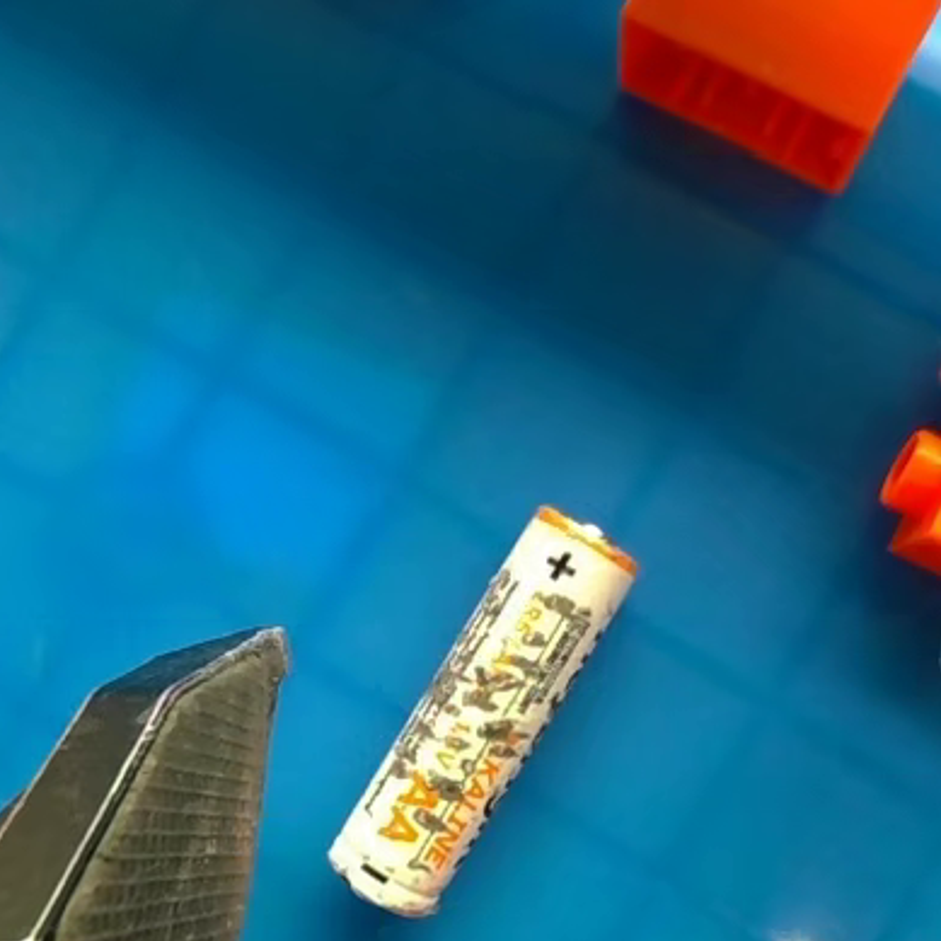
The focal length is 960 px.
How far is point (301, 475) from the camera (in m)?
0.134
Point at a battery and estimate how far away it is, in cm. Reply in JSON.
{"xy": [547, 605], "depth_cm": 11.6}
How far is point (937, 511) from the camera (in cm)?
11.2
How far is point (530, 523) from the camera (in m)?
0.120
